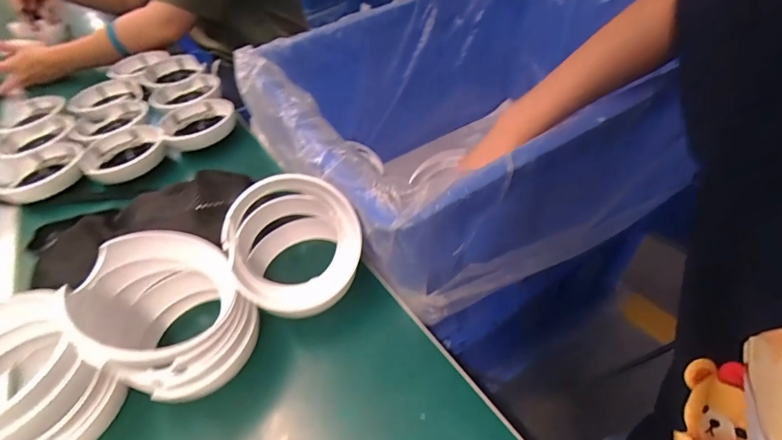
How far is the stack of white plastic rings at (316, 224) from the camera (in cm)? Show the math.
Edges: (291, 173), (292, 318)
Actual size ≈ 13.9 cm
Size in pixels = sqrt((292 - 291)^2 + (318 - 173)^2) = 145 px
Focal length ≈ 390 px
Distance from the camera = focal length * actual size / size in pixels = 390 * 13.9 / 145 = 37.4 cm
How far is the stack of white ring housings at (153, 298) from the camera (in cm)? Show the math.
Edges: (67, 316), (259, 316)
Actual size ≈ 17.0 cm
Size in pixels = 259 - 67 = 192 px
Distance from the camera = focal length * actual size / size in pixels = 390 * 17.0 / 192 = 34.5 cm
